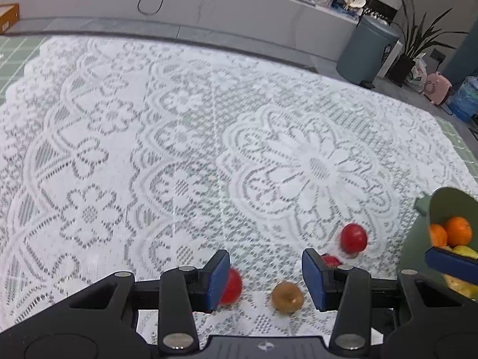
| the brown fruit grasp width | 2.8 centimeters |
